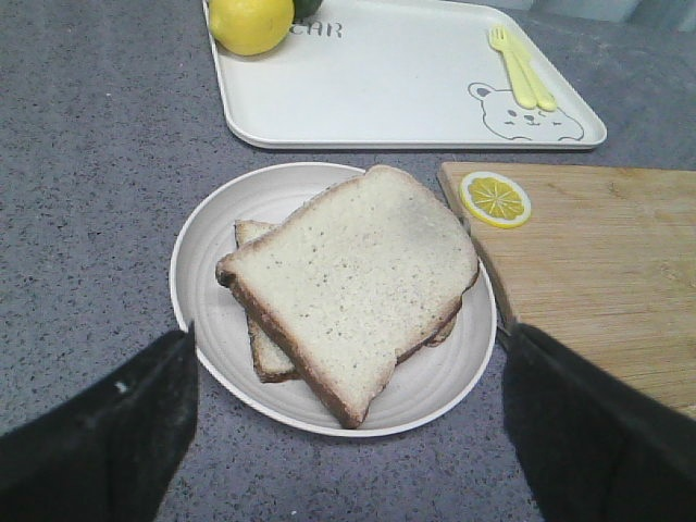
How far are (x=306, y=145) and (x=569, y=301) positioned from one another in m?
0.23

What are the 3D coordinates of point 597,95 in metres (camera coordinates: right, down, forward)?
(0.294, -0.168, 0.636)

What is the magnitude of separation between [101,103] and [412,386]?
0.32 metres

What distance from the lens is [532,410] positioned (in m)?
0.10

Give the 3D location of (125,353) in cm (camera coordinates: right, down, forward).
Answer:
(-12.1, 6.3, 29.0)

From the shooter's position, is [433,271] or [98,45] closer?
[433,271]

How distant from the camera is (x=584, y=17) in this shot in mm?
784

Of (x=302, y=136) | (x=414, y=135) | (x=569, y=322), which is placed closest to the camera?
(x=569, y=322)

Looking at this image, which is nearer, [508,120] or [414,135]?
[414,135]

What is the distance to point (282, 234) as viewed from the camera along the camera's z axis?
30.0 cm

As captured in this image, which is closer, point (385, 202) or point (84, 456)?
point (84, 456)

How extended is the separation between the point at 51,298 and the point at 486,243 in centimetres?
28.6

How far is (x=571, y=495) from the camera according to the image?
8.4 cm

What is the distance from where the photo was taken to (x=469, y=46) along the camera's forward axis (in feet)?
2.08

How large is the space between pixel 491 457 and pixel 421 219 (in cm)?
14.2

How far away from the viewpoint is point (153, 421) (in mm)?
85

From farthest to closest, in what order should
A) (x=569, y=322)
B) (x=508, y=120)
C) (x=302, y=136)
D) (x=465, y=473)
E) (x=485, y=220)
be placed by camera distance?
(x=508, y=120) → (x=302, y=136) → (x=485, y=220) → (x=569, y=322) → (x=465, y=473)

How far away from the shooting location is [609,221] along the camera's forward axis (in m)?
0.45

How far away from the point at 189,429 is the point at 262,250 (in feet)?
0.64

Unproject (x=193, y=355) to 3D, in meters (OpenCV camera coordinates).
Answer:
(-0.029, 0.022, 0.100)

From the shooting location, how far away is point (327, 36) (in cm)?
56.5

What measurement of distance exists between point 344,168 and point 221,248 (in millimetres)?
108

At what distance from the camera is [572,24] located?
0.76 metres
